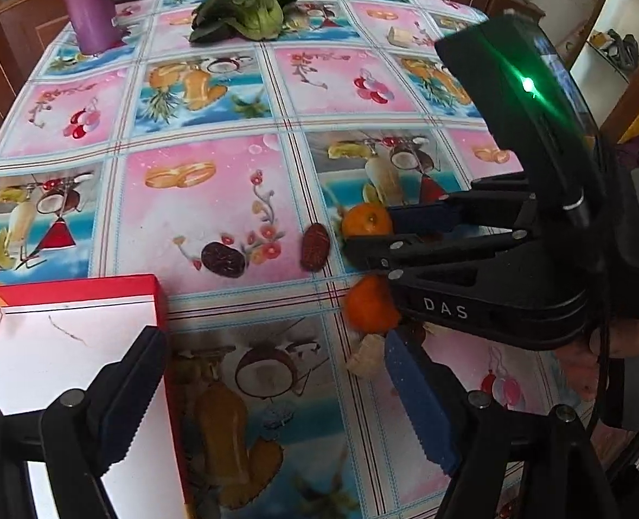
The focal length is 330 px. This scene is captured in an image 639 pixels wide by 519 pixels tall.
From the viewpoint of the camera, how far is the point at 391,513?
0.144m

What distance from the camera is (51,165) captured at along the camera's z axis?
20.8 cm

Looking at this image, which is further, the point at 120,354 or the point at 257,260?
the point at 257,260

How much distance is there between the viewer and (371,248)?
18.0cm

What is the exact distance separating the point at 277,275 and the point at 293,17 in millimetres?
380

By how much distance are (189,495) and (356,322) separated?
0.128m

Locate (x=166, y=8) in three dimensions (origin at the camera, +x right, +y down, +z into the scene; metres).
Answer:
(-0.214, -0.375, 0.353)

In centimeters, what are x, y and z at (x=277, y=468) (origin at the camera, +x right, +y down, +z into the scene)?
(-1.8, 11.0, 15.0)

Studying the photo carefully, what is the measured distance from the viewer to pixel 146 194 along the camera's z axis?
213 mm

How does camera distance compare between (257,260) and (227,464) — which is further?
(257,260)

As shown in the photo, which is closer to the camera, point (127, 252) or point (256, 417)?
point (256, 417)

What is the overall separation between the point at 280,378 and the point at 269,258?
7.4 centimetres

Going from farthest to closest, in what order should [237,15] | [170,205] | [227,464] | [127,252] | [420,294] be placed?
[237,15], [170,205], [127,252], [227,464], [420,294]

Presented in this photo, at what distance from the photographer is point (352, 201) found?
0.237 m

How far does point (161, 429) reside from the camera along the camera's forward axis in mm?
139

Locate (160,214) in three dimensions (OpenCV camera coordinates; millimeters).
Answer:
(-108, -30, 208)

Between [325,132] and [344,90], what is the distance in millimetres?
72

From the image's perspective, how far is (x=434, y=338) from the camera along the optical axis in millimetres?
199

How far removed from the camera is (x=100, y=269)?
0.183 m

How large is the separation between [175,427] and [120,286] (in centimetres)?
7.7

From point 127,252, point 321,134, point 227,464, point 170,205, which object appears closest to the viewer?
point 227,464

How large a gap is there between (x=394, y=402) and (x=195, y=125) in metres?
0.254

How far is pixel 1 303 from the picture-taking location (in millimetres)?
130
